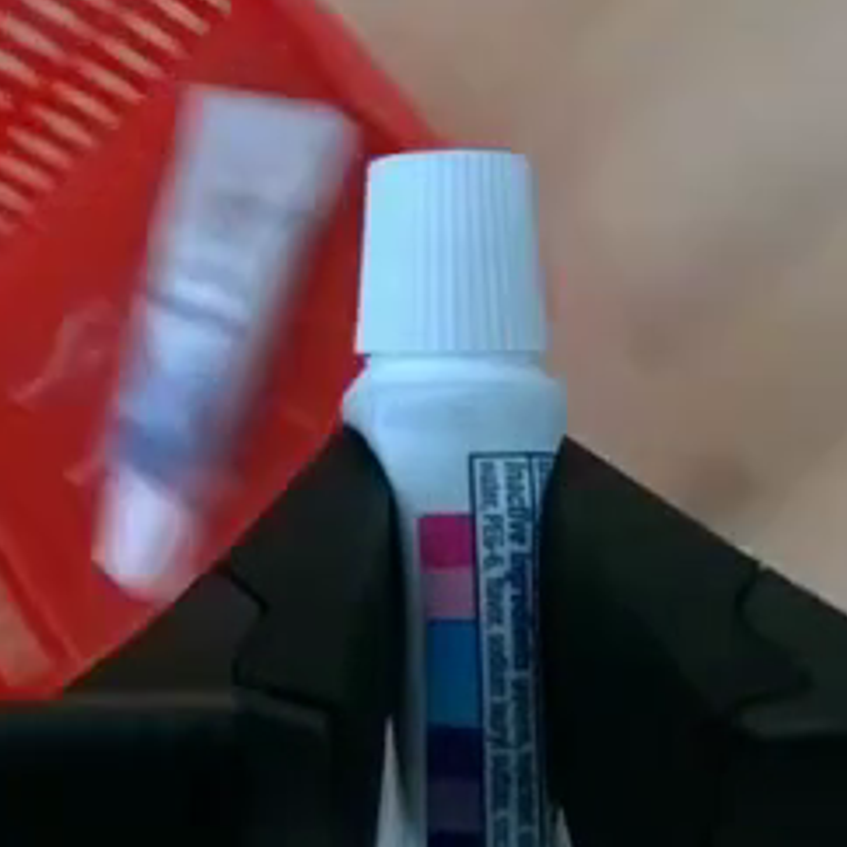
If you swept your eyes up from the bottom edge of the picture, which of the white mini tube seen at [456, 407] or the cap seen at [449, 264] would you come to first?
The white mini tube
After rotating the image 180 degrees, would the white mini tube seen at [456, 407] be shown lower than the cap seen at [449, 264]?
No
